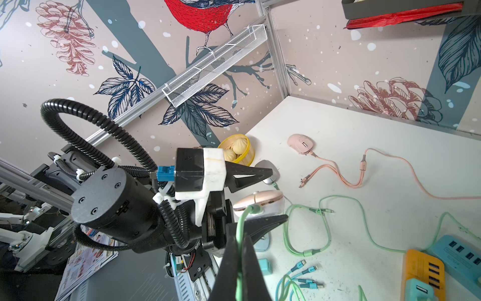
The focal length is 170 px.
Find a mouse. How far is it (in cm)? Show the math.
Pixel: (299, 141)
Edges: (291, 135), (310, 150)
Size in the image = sqrt((310 - 291)^2 + (150 - 135)^2) = 24 px
Actual size: about 9.0 cm
Distance = focal length * actual size / size in the image = 170 * 9.0 / 24 = 63.8 cm
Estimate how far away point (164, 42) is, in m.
0.59
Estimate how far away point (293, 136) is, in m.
0.66
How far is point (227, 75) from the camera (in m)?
0.76
